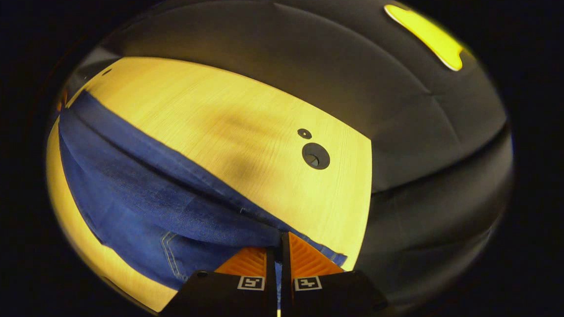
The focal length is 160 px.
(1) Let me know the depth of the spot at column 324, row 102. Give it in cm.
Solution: I'd estimate 31.9 centimetres.
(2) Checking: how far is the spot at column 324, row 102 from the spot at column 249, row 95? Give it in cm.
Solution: 16.1 centimetres
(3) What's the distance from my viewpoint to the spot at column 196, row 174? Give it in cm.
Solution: 17.1 centimetres, roughly.
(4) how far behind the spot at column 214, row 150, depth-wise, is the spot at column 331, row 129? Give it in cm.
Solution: Approximately 11.4 centimetres.
